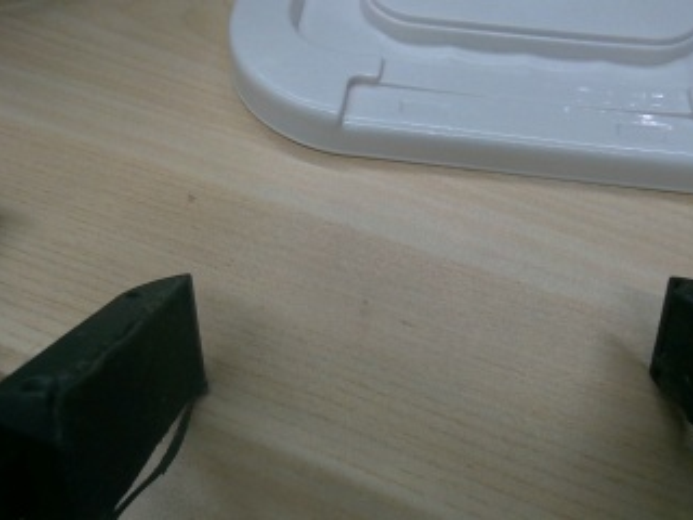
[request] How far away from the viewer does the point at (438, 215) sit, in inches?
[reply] 4.5 inches
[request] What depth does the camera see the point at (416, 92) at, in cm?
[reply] 11.9 centimetres
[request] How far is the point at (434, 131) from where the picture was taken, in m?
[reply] 0.113 metres
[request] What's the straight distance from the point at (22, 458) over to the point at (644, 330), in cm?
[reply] 10.8 centimetres
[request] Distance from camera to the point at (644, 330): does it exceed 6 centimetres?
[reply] yes
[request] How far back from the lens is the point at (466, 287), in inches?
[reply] 4.1 inches
